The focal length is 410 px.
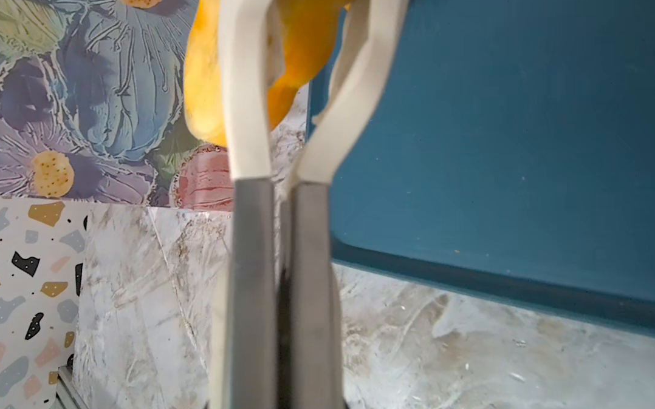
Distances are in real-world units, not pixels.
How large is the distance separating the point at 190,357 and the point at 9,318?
0.46 meters

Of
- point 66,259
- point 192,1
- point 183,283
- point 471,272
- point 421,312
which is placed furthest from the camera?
point 66,259

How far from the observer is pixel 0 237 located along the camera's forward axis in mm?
601

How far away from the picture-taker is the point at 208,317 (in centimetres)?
36.4

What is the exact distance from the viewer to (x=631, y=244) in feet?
0.55

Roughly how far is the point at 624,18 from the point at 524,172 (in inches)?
2.54

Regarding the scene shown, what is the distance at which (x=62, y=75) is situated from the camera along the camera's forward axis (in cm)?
21.3

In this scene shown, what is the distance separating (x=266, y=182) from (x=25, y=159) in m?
0.21

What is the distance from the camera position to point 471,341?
0.21m

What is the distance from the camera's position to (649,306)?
16.4 centimetres

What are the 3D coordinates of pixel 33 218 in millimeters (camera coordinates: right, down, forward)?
(-496, 23, 631)

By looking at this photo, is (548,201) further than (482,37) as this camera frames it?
No

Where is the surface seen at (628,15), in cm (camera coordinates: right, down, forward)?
(11.3, -6.8, 17.0)

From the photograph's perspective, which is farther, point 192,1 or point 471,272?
point 192,1

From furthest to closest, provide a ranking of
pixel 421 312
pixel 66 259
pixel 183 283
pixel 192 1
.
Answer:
pixel 66 259
pixel 183 283
pixel 192 1
pixel 421 312

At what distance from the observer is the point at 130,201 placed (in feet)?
0.82

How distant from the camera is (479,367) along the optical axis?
0.677ft

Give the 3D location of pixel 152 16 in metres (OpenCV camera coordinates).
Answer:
(-0.115, -0.115, 0.250)

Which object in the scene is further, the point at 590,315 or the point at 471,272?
the point at 471,272

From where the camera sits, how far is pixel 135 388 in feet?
1.50

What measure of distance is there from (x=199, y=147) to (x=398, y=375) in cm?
18.9

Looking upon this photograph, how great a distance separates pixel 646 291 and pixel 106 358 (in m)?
0.57

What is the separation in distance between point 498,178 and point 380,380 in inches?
4.85
